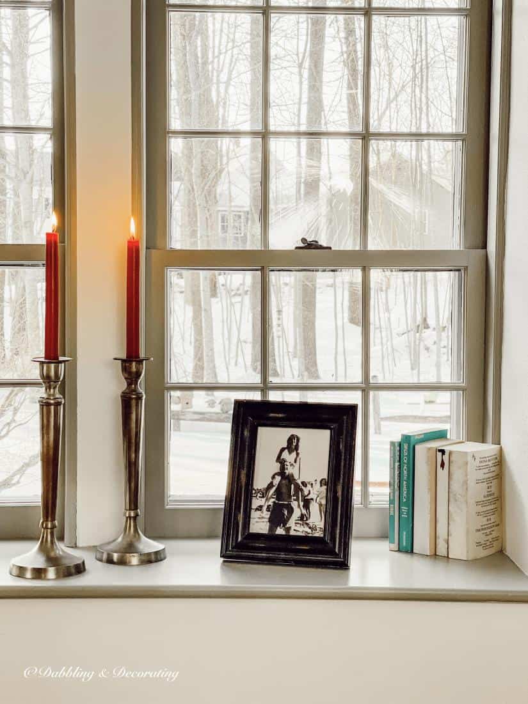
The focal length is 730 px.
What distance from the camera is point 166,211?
1793 millimetres

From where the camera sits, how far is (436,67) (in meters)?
1.81

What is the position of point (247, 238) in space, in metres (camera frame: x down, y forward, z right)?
(-0.28, 1.81, -0.04)

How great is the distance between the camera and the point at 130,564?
1585 millimetres

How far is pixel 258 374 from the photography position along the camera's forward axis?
1.82 m

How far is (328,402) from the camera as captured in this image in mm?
1819

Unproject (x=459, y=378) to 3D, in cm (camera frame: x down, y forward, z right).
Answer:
(7, 183, 49)

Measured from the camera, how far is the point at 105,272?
5.54 feet

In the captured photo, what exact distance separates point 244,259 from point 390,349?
1.41ft

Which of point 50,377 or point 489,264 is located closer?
point 50,377

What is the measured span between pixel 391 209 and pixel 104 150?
713 mm

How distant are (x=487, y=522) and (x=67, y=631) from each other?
37.3 inches

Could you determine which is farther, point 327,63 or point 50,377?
point 327,63

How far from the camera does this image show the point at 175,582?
1.48m

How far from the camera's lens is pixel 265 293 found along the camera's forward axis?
1.80 m

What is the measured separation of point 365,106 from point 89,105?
2.18 feet

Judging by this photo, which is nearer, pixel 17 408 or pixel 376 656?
pixel 376 656

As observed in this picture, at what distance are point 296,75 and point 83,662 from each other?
142 centimetres

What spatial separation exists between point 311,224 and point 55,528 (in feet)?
3.08

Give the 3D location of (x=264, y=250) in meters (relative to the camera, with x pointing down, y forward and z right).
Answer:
(-0.25, 1.79, 0.00)

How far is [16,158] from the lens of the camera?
1775mm
